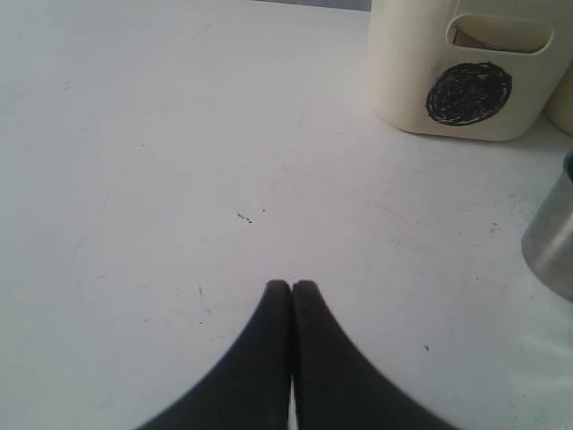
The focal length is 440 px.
Pixel <288, 241> lies at roughly 0.233 metres from the camera.
Checking pixel <183, 131> against pixel <327, 40>, the one with less depth is pixel <183, 131>.
The distance from pixel <183, 131> to pixel <224, 183> is 0.065 metres.
In this image, the depth of pixel <224, 183> is roughly 0.266 metres.
Between pixel <536, 68> and pixel <287, 115>, the lens is nearest to pixel <536, 68>.
Seen from the camera, pixel <449, 116> lies at a depth of 0.289 metres.
Between pixel <288, 241> and pixel <449, 116>, the distance is 0.142 metres.
